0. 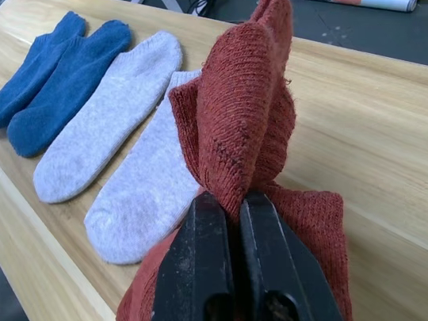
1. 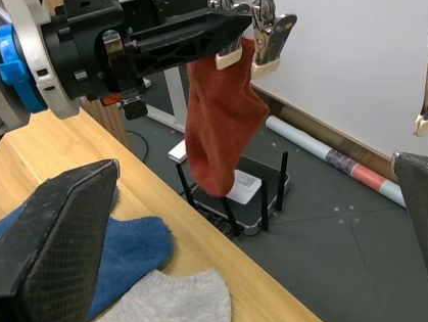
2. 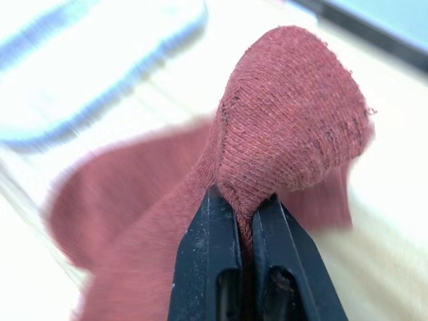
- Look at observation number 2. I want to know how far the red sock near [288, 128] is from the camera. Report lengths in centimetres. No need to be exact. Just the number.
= 7
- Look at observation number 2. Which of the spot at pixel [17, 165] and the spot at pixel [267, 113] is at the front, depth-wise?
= spot at pixel [267, 113]
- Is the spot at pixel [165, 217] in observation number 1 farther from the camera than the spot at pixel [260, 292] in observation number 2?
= Yes.
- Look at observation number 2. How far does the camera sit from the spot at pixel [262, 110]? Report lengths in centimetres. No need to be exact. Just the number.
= 7
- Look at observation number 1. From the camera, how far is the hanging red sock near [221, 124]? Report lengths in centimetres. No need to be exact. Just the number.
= 32
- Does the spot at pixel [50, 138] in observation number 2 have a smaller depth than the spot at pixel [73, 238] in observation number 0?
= Yes.
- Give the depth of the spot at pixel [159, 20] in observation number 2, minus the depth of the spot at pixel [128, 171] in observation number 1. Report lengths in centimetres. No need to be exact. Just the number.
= -25
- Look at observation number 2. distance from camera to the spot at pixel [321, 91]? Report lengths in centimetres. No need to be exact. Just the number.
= 7
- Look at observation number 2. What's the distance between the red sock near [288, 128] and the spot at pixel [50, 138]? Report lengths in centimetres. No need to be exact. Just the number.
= 17
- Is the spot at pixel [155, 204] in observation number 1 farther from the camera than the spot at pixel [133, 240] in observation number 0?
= Yes.
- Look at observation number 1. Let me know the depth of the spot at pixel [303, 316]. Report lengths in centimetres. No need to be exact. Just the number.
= 32
